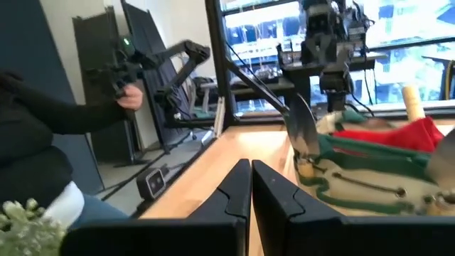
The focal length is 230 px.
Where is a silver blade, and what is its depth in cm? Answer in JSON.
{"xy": [301, 124], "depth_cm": 27.2}
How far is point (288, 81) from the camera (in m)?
1.157
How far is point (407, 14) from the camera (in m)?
2.830
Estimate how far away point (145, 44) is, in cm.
273.5
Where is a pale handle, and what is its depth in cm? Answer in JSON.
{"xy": [411, 97], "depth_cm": 29.5}
